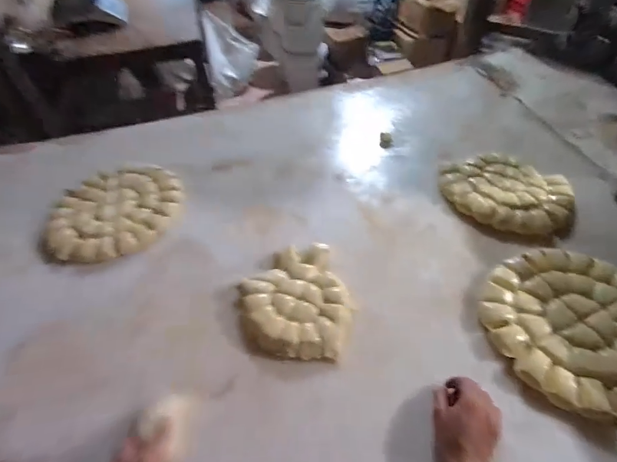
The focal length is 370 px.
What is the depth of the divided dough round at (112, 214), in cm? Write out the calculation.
Edges: (41, 234), (183, 205)
Physical size ≈ 33.7 cm
Size in pixels = √((183 - 41)² + (234 - 205)²) = 145 px
Depth = focal length · physical size / size in pixels = 370 · 33.7 / 145 = 86.0 cm
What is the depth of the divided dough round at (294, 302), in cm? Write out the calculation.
Edges: (315, 242), (315, 360)
Physical size ≈ 21.7 cm
Size in pixels = 360 - 242 = 118 px
Depth = focal length · physical size / size in pixels = 370 · 21.7 / 118 = 68.0 cm
